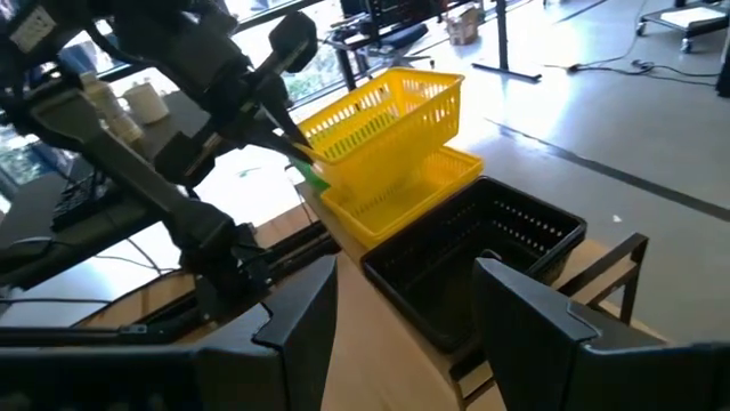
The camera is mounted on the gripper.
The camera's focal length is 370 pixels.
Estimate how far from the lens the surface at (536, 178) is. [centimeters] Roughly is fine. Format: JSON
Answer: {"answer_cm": 212}
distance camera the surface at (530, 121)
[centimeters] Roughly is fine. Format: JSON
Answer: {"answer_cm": 264}
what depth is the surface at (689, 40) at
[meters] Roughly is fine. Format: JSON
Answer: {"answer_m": 2.82}
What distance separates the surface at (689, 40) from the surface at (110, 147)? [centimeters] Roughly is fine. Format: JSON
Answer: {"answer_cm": 383}
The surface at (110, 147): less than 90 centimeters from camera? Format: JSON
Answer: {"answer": true}
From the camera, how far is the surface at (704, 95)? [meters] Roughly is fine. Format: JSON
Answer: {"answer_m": 2.32}
